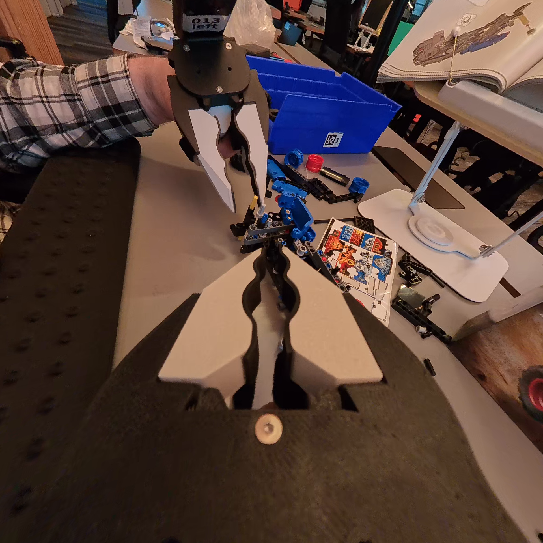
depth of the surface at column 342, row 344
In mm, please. Along the camera's viewing axis, the surface at column 342, row 344 is 73 millimeters out.
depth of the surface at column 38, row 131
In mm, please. Along the camera's viewing axis, the surface at column 38, row 131 is 266 millimeters out.
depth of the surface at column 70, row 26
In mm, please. Along the camera's viewing axis, the surface at column 70, row 26 is 3116 millimeters out.
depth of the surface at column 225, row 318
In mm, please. Along the camera's viewing axis, the surface at column 225, row 318 is 82 millimeters out.
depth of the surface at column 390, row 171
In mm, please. Along the camera's viewing axis, the surface at column 390, row 171 is 530 millimeters out.
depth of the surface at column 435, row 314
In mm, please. Along the camera's viewing axis, the surface at column 435, row 314 is 279 millimeters out.
